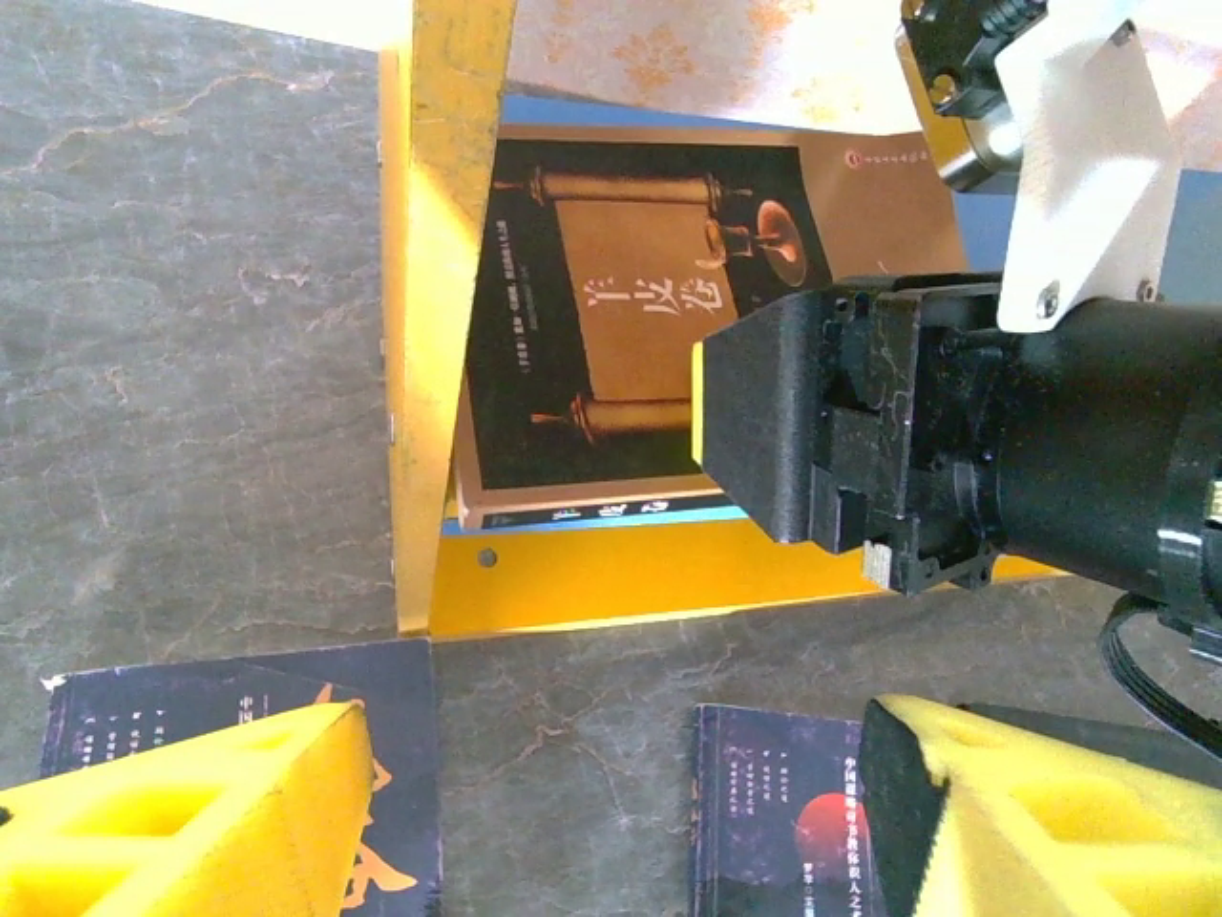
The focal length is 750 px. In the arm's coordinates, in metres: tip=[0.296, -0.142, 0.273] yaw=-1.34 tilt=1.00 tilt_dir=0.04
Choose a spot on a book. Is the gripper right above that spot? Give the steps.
Book: at (107, 715)
Going straight down, the gripper lands at: (442, 842)
Gap right in the image ≈ -0.134 m
Gap up in the image ≈ 0.043 m
Image right, in the arm's axes = (cos(yaw), sin(yaw)) = (cos(-1.34), sin(-1.34)) = (0.229, -0.973)
Image up, in the arm's axes = (-sin(yaw), cos(yaw)) = (0.973, 0.229)
Move = gap right × image right + gap up × image up = -0.134 × (0.229, -0.973) + 0.043 × (0.973, 0.229) = (0.011, 0.140) m
Goal = tip + move = (0.296, -0.142) + (0.011, 0.140) = (0.307, -0.002) m
Length of the move = √(0.011² + 0.140²) = 0.140 m
Lined up (within 0.02 m)? 0.140 ≥ 0.02, so no
